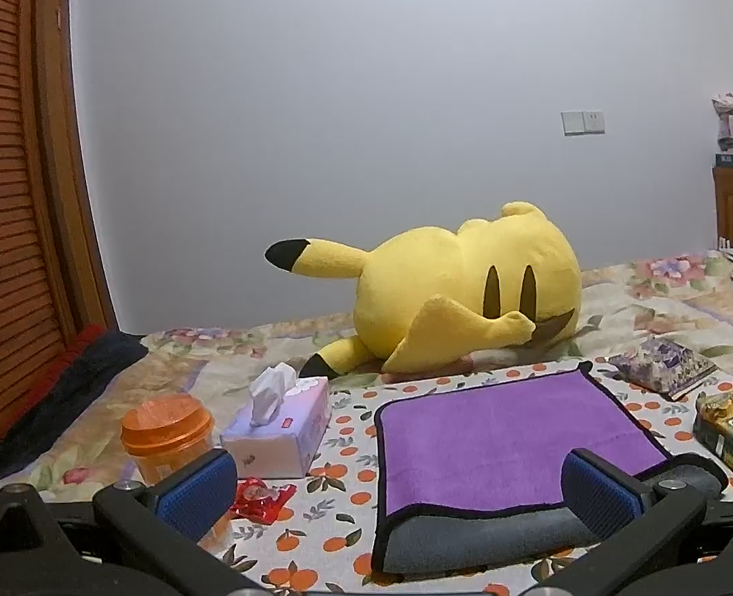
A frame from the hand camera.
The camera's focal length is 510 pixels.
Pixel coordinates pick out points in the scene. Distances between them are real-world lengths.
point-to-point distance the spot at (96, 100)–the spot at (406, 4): 1.3 m
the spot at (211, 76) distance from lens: 1.8 m
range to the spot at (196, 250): 1.9 m
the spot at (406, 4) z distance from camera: 1.7 m
